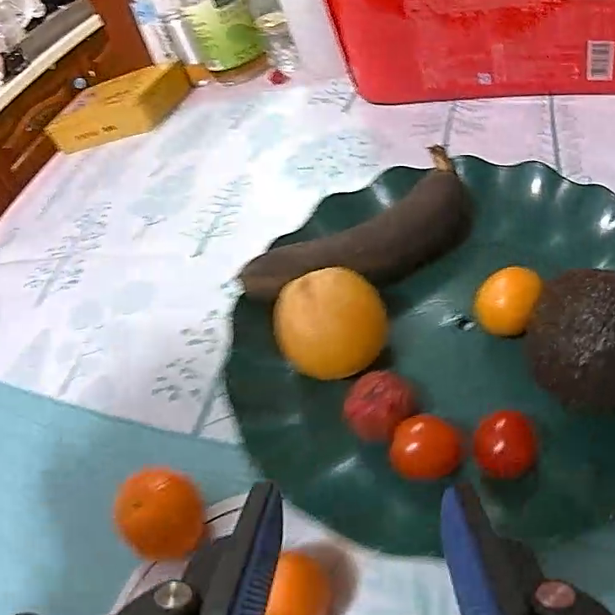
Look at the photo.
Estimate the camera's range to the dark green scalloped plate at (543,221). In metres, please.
Roughly 0.277 m.
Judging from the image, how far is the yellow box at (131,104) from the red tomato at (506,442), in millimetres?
Just about 533 mm.
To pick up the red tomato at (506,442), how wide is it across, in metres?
I'd say 0.026 m.
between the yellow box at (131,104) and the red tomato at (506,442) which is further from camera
The yellow box, I'd say.
